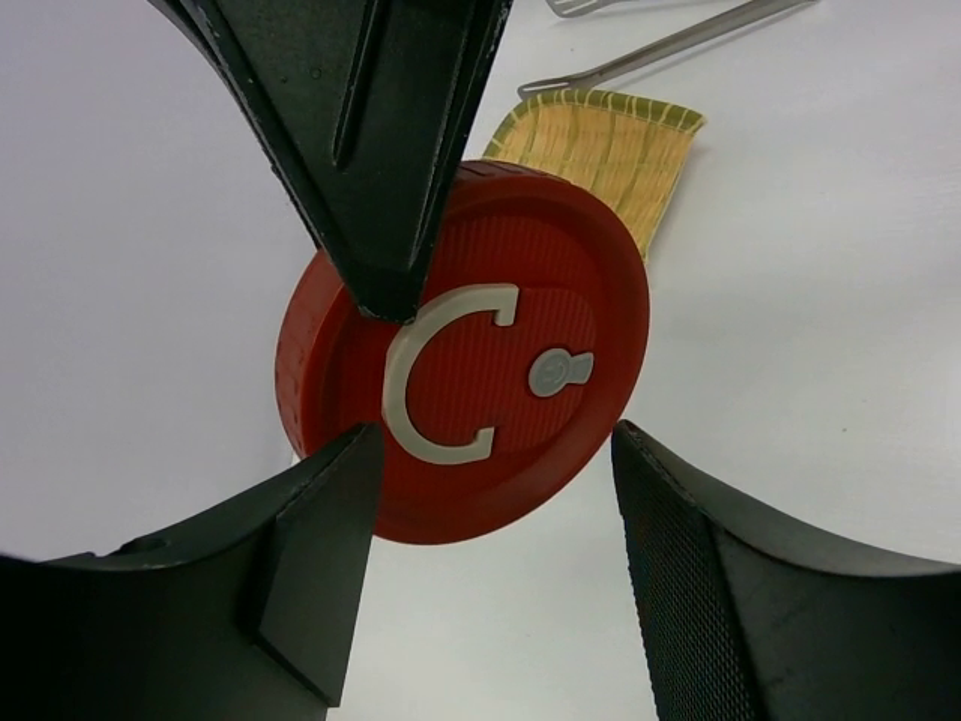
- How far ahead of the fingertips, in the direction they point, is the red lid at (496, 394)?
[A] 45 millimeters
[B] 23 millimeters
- B
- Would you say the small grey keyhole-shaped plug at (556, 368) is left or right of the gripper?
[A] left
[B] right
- B
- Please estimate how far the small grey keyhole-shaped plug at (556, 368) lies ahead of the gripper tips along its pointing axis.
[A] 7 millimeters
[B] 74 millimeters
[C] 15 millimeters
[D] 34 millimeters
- D
